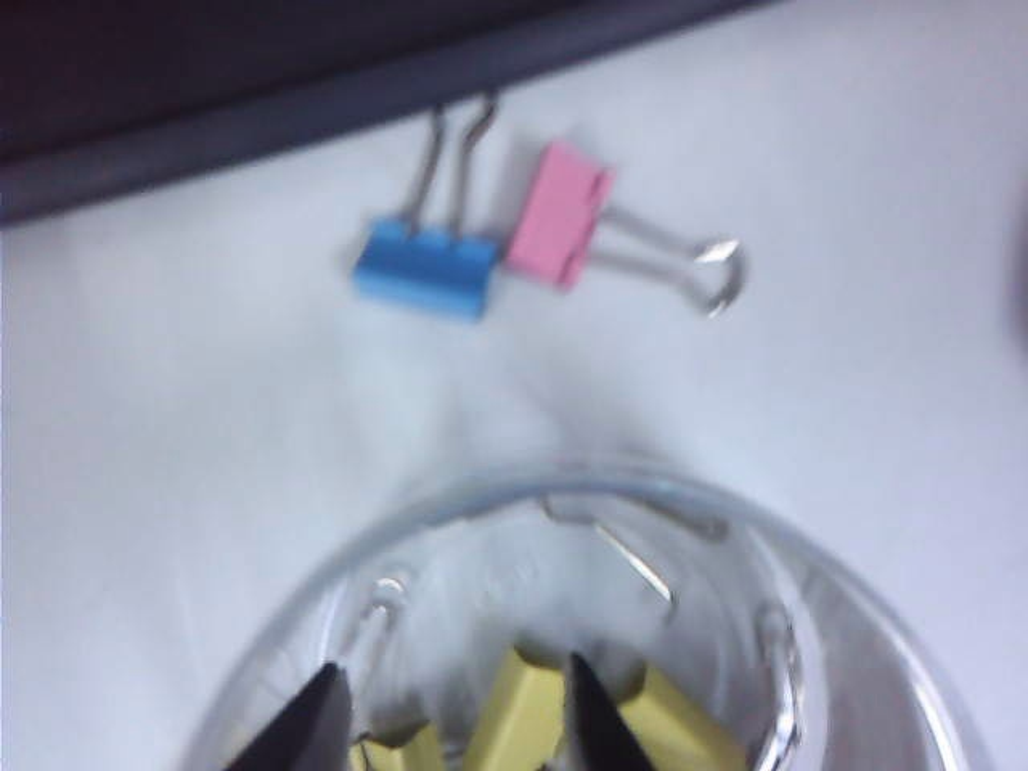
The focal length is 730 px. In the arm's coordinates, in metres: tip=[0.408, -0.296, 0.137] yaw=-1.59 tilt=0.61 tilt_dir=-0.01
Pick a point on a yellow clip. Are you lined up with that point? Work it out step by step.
Yellow clip: at (524, 723)
Spot straight below the gripper: (480, 605)
Gap right in the image ≈ 0.009 m
Gap up in the image ≈ -0.022 m
Image right, in the arm's axes = (cos(yaw), sin(yaw)) = (cos(-1.59), sin(-1.59)) = (-0.019, -1.000)
Image up, in the arm's axes = (-sin(yaw), cos(yaw)) = (1.000, -0.019)
Move = gap right × image right + gap up × image up = 0.009 × (-0.019, -1.000) + (-0.022) × (1.000, -0.019) = (-0.022, -0.009) m
Target = tip + move = (0.408, -0.296) + (-0.022, -0.009) = (0.386, -0.305) m
Length of the move = √((-0.022)² + (-0.009)²) = 0.024 m
Lined up (within 0.02 m)? 0.024 ≥ 0.02, so no
